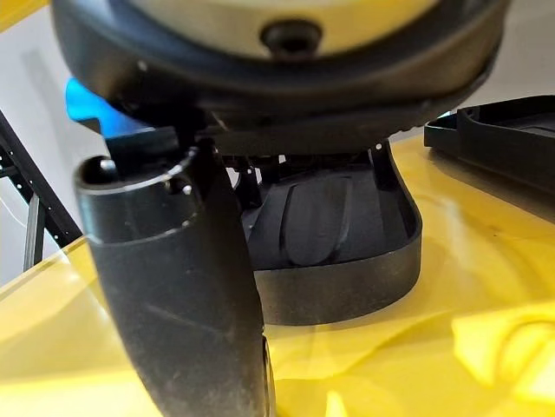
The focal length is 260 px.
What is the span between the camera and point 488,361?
0.317 feet

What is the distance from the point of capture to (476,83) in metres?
0.060

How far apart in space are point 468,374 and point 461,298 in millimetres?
37

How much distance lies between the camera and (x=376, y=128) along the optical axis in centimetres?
6.5

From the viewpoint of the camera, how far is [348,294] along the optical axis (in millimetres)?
124

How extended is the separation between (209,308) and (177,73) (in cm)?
4.5

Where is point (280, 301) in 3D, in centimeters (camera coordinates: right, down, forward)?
(0.2, 4.2, 13.0)

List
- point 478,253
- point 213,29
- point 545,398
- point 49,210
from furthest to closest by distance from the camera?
point 49,210
point 478,253
point 545,398
point 213,29

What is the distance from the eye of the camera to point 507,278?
4.89 inches

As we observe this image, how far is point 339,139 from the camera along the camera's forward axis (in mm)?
71

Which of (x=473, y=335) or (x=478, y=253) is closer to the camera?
(x=473, y=335)

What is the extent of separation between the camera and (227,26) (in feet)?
0.141

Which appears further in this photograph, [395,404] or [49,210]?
[49,210]

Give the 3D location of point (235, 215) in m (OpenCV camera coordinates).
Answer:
(-0.010, 0.000, 0.061)

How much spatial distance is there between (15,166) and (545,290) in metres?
0.856

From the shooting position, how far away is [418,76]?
2.00 inches

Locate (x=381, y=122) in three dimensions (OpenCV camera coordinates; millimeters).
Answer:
(25, -22, 62)

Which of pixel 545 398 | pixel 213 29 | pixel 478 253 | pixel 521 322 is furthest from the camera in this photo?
pixel 478 253

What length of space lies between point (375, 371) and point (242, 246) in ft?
0.279

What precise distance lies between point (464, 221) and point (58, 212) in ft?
2.512

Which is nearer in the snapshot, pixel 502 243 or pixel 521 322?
pixel 521 322

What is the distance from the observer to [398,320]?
121 millimetres

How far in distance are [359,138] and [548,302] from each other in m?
0.114
